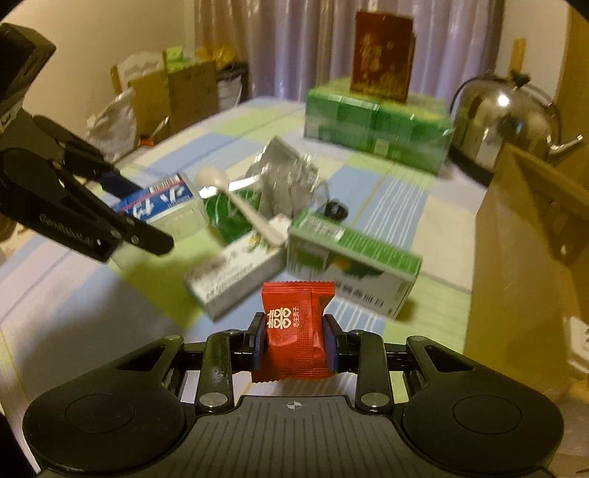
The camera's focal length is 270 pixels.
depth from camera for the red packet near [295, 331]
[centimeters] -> 13.2
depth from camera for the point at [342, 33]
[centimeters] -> 101.4
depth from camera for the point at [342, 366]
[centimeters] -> 9.7
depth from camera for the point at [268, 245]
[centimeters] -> 25.6
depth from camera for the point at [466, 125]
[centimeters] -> 40.2
